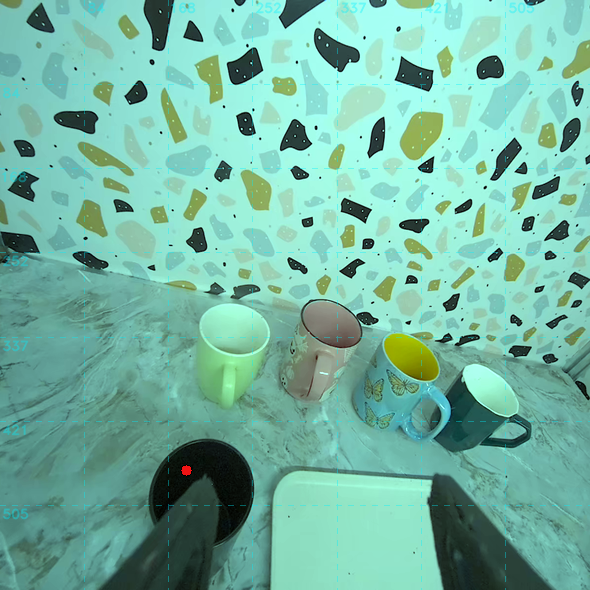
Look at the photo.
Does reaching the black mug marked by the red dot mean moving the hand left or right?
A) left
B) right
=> A
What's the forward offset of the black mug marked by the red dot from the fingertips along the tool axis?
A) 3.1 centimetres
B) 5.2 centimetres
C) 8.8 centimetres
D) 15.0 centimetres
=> D
